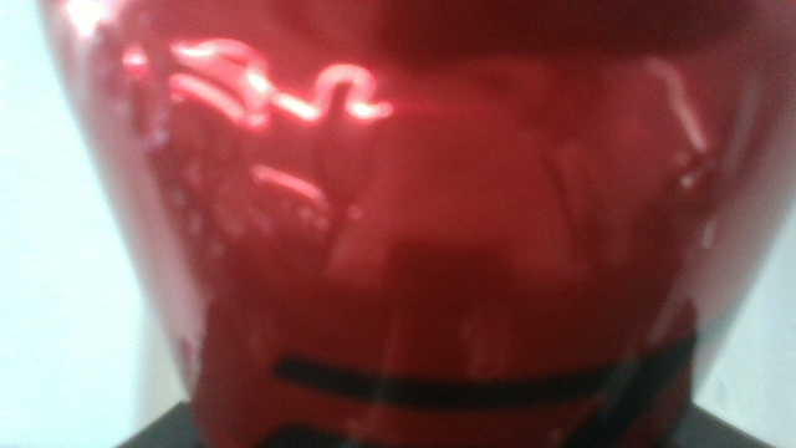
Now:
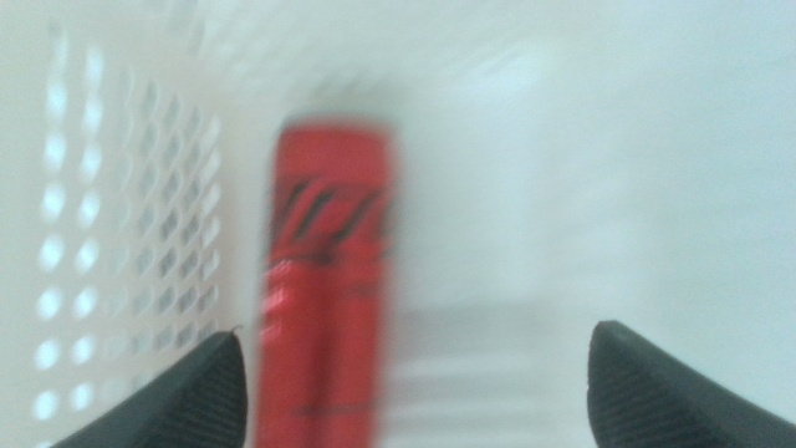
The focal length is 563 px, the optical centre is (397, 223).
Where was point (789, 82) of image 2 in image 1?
out of view
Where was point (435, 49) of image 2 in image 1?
out of view
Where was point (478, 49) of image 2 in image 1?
out of view
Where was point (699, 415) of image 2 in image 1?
on the gripper
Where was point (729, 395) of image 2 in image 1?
on the gripper
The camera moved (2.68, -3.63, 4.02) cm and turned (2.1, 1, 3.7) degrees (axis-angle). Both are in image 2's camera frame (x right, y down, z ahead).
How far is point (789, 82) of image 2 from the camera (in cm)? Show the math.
Same point in image 1: out of view, so can't triangulate
Estimated depth ≈ 25.7 cm
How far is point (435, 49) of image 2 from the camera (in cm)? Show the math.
Same point in image 1: out of view, so can't triangulate
Estimated depth ≈ 26.8 cm
